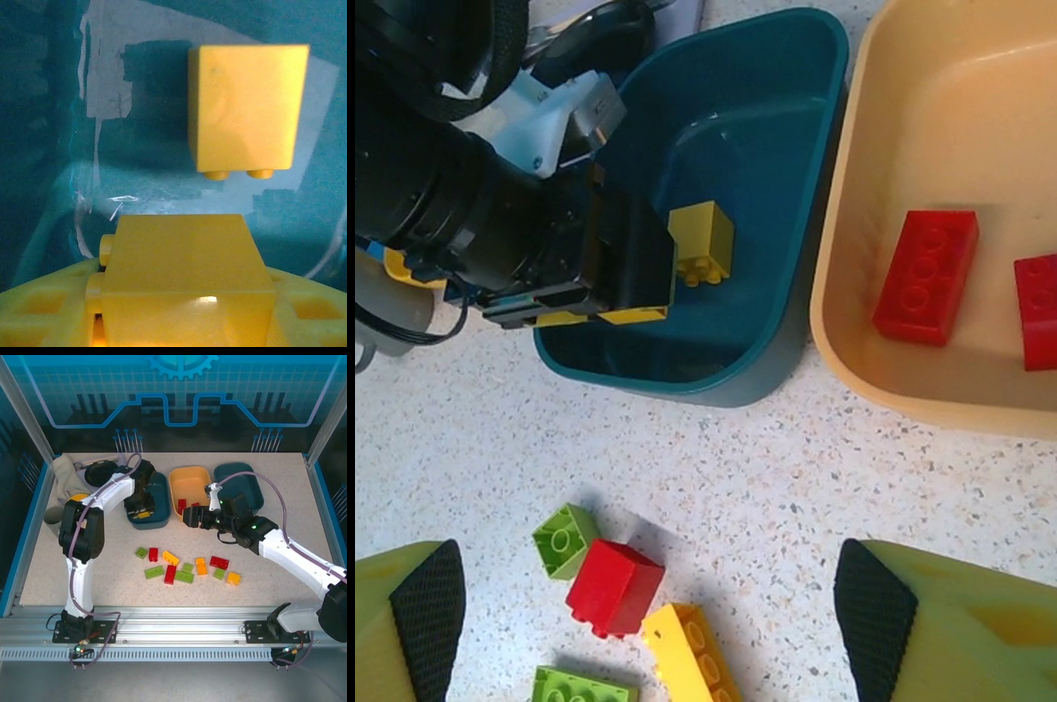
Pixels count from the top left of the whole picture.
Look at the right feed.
By how much should the gripper move forward to bring its tips level with the orange tray at (859,314)? Roughly is fine. Don't use digits.

two hundred millimetres

I need to center on the orange tray at (859,314). Shift left or right?

right

